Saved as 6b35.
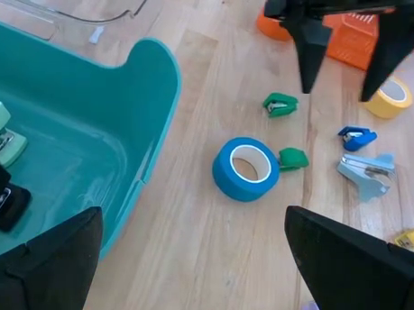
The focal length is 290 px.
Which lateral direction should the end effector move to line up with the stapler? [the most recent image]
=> Right
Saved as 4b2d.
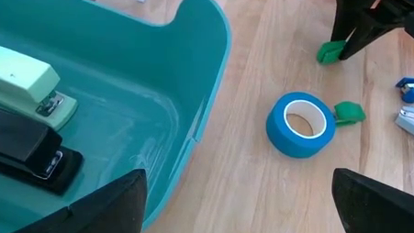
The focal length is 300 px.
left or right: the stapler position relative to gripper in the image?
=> Left
